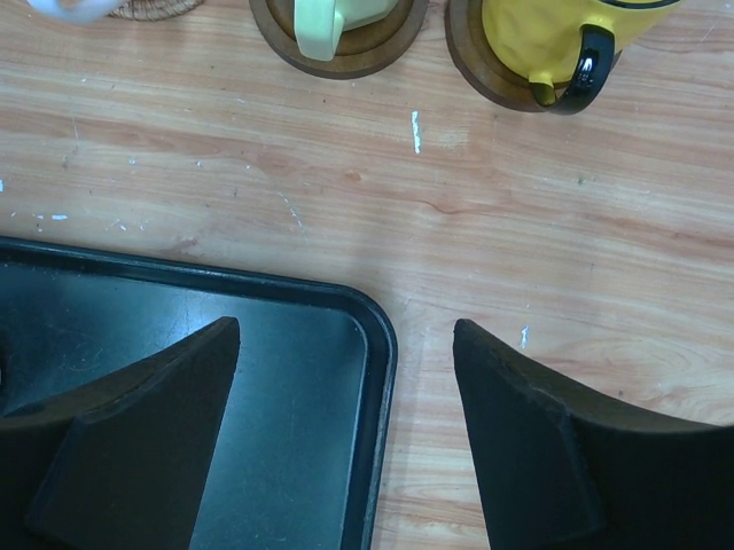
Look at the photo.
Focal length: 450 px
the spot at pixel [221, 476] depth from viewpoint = 0.26 meters.
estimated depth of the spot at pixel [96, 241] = 0.26 meters.
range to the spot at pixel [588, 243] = 0.28 meters.
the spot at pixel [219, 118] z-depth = 0.27 meters.
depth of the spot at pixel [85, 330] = 0.26 meters.
